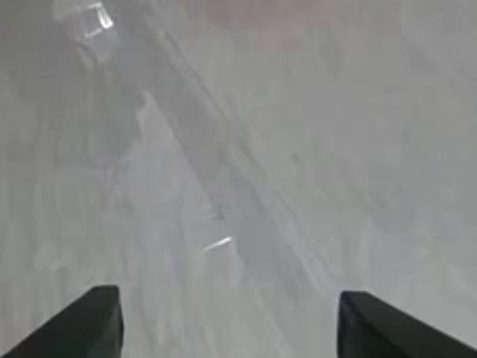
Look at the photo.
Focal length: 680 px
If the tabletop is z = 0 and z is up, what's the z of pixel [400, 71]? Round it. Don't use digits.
Zero centimetres

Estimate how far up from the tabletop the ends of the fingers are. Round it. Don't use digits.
Eight centimetres

